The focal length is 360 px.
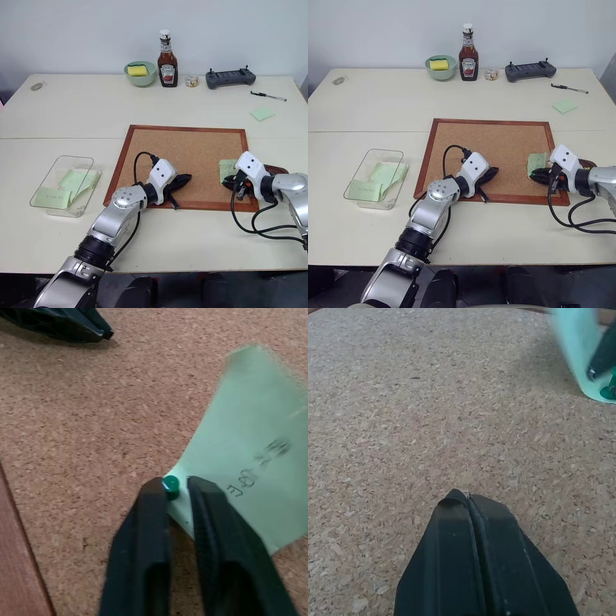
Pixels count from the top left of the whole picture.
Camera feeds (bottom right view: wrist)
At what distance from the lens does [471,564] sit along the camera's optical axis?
2.68 inches

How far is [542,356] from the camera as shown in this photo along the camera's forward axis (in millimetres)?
186

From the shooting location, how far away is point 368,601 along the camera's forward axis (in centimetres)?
9.2

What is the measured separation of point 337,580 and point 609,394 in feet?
0.425

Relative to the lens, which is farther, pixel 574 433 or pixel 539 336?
pixel 539 336

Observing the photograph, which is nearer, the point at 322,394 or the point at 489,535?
the point at 489,535

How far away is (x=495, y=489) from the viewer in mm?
120

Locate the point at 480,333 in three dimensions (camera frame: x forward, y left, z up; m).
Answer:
(0.207, -0.010, 0.074)

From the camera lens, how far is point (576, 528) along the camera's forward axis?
0.356 ft

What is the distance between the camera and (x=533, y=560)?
0.073 metres

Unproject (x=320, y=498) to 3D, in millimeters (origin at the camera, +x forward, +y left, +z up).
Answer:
(118, 49, -13)

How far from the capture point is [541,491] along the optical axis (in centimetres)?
11.9

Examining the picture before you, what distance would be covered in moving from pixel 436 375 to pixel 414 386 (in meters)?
0.013

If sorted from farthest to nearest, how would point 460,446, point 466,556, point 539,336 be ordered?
point 539,336
point 460,446
point 466,556

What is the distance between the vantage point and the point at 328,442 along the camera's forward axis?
0.456 feet

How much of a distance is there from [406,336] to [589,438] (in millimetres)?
125

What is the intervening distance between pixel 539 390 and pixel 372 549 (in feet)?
0.338

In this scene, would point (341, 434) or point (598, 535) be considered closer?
point (598, 535)

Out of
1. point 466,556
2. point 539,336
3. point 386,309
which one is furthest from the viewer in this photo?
point 386,309

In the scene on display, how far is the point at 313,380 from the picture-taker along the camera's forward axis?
17.4 centimetres

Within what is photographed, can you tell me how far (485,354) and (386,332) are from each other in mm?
65

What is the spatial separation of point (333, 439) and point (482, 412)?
0.205 feet

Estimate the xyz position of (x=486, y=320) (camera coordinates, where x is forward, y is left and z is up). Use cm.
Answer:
(22.1, -1.5, 8.7)
